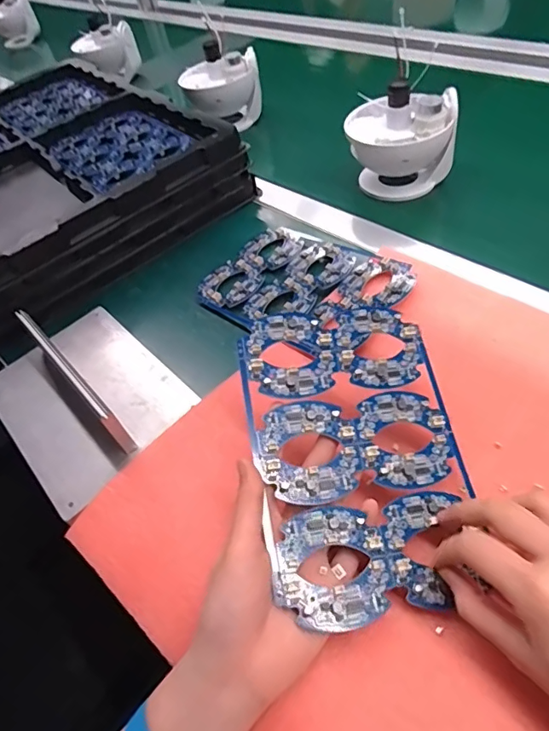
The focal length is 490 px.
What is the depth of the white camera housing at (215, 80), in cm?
74.9
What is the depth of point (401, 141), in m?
0.53
